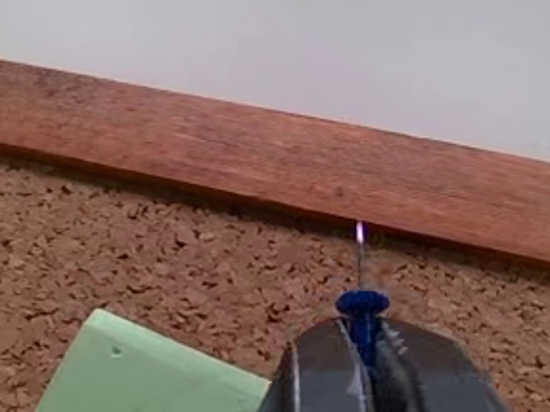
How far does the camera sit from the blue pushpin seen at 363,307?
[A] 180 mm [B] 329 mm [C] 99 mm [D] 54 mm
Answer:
[C]
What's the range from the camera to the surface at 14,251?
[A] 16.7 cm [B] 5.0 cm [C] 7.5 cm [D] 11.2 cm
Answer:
[D]
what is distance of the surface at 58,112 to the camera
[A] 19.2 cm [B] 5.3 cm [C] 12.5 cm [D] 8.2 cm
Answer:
[C]
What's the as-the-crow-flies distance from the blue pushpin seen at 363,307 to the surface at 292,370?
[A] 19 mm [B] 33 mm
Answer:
[A]
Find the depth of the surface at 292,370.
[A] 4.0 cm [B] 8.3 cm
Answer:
[B]
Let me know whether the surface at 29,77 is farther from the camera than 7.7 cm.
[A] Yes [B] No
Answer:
[A]
